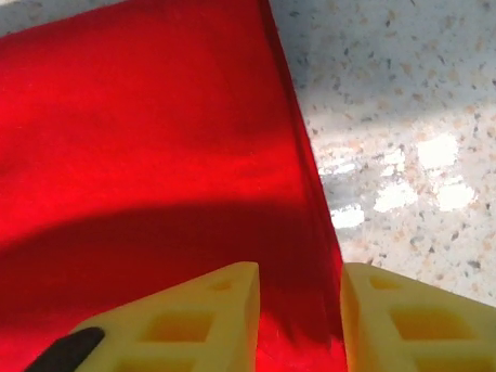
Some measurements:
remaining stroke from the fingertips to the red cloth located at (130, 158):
1.4 inches
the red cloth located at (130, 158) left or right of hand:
left
